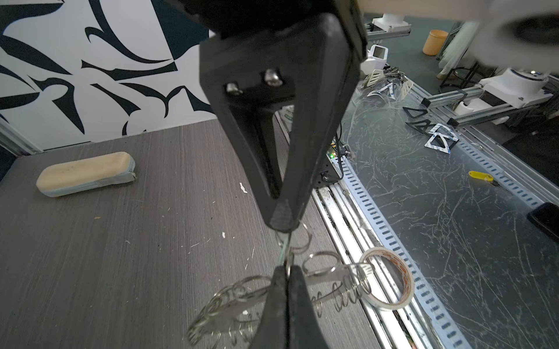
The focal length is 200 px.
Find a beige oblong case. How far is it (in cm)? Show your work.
Pixel: (70, 177)
Endpoints: (82, 159), (88, 189)
Size in the image = √((88 - 82)² + (189 - 159)²) = 31 px
True size ≈ 7.1 cm
Distance from the camera = focal length · true size / size in the image = 200 · 7.1 / 31 = 45.8 cm
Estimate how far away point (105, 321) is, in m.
0.316
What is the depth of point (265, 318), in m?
0.063
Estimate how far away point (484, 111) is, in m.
0.635
